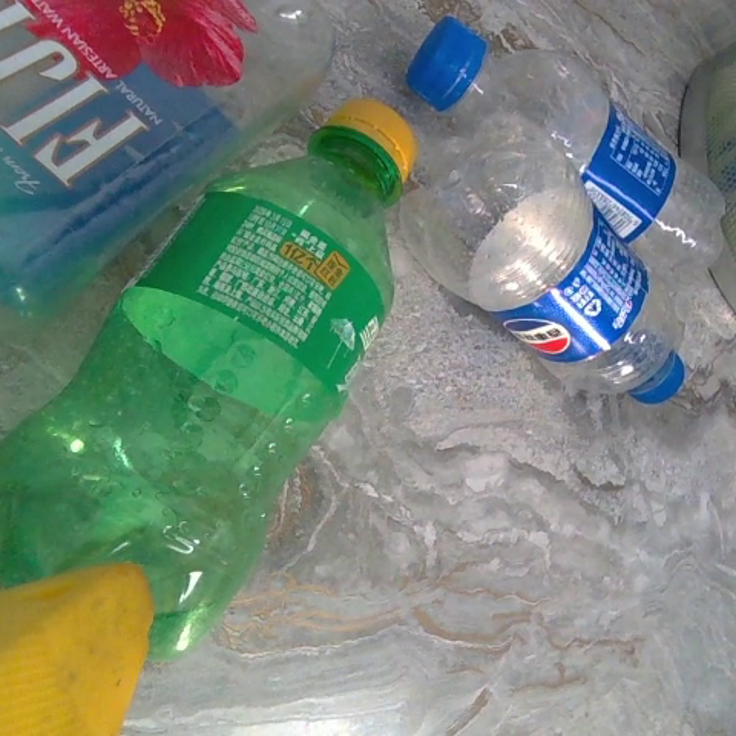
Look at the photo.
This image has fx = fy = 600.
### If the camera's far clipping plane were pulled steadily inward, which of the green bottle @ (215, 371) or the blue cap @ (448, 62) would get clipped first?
the blue cap

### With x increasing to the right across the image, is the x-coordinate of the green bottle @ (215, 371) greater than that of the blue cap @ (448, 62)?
no

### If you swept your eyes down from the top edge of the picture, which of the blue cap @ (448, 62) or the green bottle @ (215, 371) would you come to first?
the blue cap

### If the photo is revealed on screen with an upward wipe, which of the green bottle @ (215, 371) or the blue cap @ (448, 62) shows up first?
the green bottle

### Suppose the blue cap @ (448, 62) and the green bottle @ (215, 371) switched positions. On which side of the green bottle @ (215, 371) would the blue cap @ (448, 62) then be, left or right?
left

